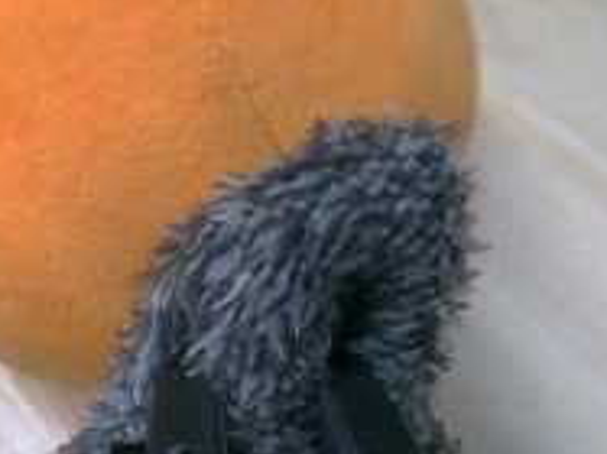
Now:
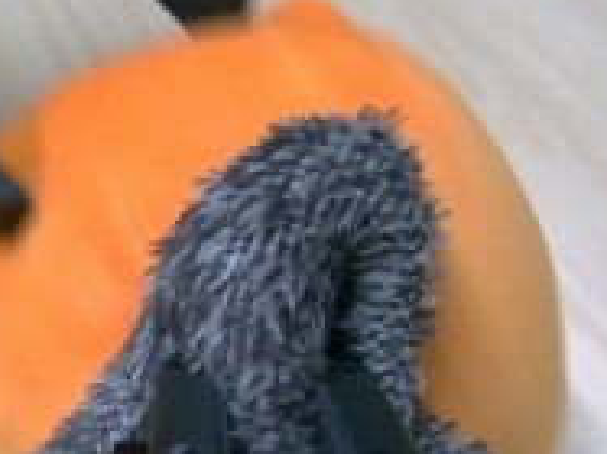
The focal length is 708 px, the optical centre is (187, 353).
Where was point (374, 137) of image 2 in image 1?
moved
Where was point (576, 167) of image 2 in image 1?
[577, 12]
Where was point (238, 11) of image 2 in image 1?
out of view
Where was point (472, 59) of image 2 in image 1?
out of view
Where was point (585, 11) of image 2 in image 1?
out of view
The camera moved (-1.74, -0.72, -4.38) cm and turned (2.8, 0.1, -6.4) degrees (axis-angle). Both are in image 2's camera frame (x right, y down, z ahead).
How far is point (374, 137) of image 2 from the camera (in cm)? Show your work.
Same point in image 1: it moved, so can't triangulate
Depth ≈ 10.2 cm
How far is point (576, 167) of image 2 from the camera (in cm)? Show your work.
Same point in image 1: (577, 12)
Lens distortion: small
Corrected for the turn = (577, 12) rotated by (-2.8, -0.1, 6.4) degrees = (600, 98)
Disparity in y = 98 − 167 = -69 px
Pixels from centre = 98 − 353 = -255 px
Depth = (focal length × move down − pixels from centre × move ahead) ÷ disparity = (708 × (-0.72) − (-255) × (-4.38)) ÷ (-69) = (-509.76 − 1116.9) ÷ (-69) = -1626.66 ÷ (-69) = 23.6 cm
